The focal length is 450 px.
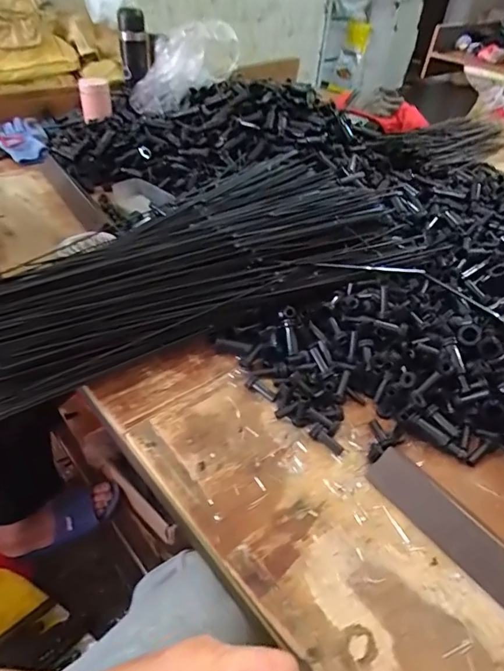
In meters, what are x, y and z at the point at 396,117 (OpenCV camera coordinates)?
(0.370, -0.557, 1.139)

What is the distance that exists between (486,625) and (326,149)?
0.755m

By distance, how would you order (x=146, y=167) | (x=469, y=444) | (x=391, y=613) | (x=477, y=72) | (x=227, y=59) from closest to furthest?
(x=391, y=613) → (x=469, y=444) → (x=146, y=167) → (x=227, y=59) → (x=477, y=72)

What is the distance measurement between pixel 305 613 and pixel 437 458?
0.210 meters

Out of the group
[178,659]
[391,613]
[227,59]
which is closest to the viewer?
[178,659]

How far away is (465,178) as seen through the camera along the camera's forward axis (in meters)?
0.849

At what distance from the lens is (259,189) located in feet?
2.166

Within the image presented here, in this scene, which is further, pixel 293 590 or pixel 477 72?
pixel 477 72

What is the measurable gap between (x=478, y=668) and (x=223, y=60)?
108.6 centimetres

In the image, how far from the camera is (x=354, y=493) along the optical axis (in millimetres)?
429

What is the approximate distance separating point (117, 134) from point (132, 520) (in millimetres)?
817

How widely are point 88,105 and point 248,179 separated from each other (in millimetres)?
588

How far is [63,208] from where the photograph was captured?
0.777 metres

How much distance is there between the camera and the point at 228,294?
0.534 meters

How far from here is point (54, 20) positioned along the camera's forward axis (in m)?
1.815

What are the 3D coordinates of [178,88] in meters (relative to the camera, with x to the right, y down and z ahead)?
(-0.178, -0.604, 1.086)

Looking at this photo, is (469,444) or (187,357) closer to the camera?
(469,444)

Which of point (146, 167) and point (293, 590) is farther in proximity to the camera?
point (146, 167)

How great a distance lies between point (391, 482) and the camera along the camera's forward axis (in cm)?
43.1

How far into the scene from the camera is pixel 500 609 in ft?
1.182

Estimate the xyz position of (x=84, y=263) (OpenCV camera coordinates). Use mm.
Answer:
(-198, -85, 525)

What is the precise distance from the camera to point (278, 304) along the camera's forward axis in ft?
1.848

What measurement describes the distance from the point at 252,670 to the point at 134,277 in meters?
0.408
